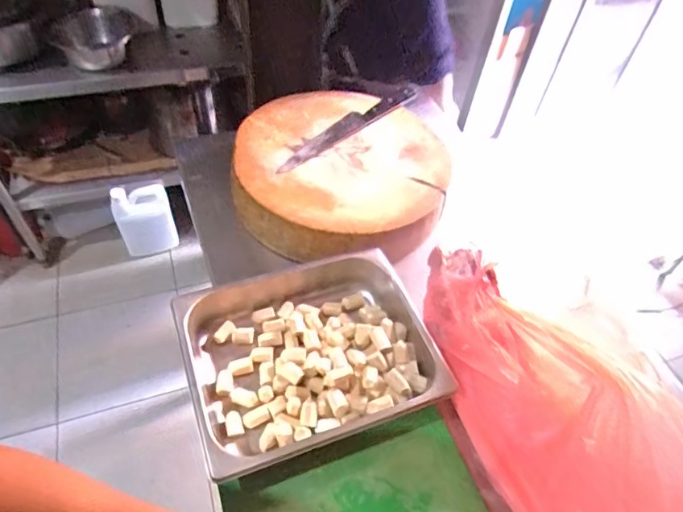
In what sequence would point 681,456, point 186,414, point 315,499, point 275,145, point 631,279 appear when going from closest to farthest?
1. point 681,456
2. point 315,499
3. point 275,145
4. point 186,414
5. point 631,279

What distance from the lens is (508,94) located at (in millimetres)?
2236

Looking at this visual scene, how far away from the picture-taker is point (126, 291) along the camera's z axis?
1752 mm

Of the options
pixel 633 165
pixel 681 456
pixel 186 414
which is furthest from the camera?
pixel 633 165

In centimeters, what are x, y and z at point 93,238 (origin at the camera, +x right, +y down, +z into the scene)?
(-90.5, -6.3, 181.3)

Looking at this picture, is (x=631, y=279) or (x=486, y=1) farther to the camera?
(x=631, y=279)

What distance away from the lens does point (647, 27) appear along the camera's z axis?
6.783 feet

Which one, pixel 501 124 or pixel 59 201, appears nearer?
pixel 59 201

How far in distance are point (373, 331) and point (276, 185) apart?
293 mm

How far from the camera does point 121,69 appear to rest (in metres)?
1.396

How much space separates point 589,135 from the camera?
2.276 meters

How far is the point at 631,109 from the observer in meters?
2.196

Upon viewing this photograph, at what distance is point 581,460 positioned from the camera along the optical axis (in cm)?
51.8

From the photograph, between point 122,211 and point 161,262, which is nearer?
point 122,211

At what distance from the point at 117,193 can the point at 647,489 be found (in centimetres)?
155.7

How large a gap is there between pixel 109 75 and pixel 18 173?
19.47 inches

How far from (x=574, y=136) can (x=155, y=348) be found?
6.589ft

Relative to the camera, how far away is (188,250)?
1838 millimetres

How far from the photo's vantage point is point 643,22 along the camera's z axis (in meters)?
2.055

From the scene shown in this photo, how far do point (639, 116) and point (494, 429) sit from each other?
2109 millimetres

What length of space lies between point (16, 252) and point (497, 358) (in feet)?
5.561

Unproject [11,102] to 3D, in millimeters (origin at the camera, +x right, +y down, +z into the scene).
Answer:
(-864, -402, 1300)

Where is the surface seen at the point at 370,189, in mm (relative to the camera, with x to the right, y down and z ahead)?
(49, -111, 831)
